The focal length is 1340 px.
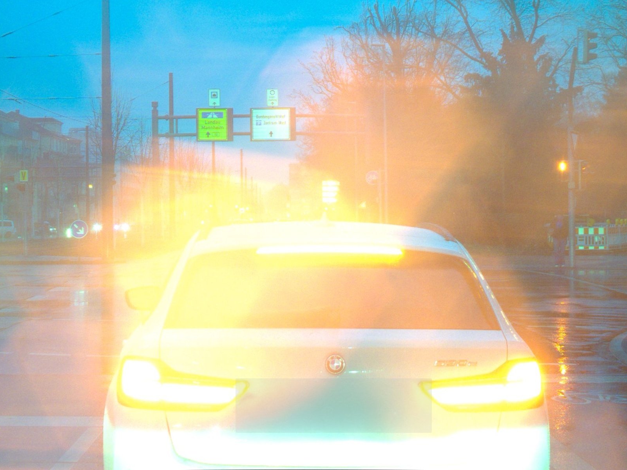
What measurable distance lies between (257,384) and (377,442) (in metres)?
0.48

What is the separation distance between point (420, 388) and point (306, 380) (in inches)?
16.2

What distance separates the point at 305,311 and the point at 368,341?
0.83ft

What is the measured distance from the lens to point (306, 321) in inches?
193

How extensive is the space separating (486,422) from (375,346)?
489 mm

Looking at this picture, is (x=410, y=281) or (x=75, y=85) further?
(x=75, y=85)

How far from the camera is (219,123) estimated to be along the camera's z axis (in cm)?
6915

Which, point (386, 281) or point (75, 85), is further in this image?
point (75, 85)

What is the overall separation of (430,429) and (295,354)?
1.83 feet

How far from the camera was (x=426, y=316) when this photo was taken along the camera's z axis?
16.1 ft

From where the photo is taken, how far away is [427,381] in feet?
16.0

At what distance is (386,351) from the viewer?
16.0 ft

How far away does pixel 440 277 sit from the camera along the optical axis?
488 cm

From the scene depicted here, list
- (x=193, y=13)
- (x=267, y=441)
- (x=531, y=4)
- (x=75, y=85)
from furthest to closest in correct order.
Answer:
(x=193, y=13) > (x=75, y=85) > (x=531, y=4) > (x=267, y=441)

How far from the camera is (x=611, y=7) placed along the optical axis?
16.5m

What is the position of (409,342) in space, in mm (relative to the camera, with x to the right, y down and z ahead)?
(347, 388, 4879)

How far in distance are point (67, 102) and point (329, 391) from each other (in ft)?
133

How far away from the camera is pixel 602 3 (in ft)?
54.4

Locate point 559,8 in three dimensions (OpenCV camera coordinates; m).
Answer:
(3.04, -2.79, 16.62)

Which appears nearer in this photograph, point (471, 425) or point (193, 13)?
point (471, 425)

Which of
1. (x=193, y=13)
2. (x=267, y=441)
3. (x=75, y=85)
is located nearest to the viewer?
(x=267, y=441)

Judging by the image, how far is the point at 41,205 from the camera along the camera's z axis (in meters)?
48.8

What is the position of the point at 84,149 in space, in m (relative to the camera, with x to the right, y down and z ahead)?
(-7.62, -2.82, 44.55)
